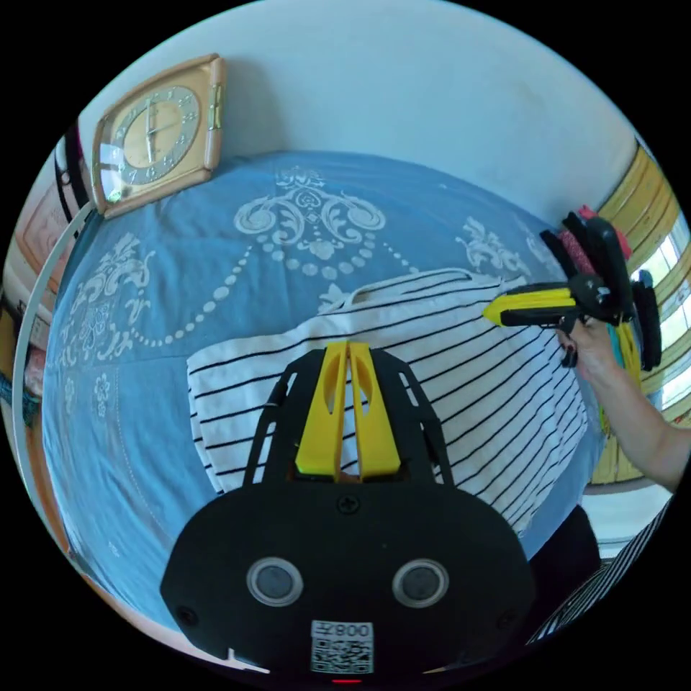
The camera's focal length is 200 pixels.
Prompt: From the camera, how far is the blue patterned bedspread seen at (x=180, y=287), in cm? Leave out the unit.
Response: 24.9

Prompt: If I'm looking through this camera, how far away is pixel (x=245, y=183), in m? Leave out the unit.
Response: 0.359

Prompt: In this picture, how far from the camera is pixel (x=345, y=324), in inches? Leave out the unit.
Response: 10.5

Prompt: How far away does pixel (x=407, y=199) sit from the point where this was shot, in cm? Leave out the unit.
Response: 44.3

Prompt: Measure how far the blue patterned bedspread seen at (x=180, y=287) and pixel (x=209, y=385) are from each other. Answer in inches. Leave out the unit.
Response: 7.4

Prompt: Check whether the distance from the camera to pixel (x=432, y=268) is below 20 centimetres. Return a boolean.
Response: False

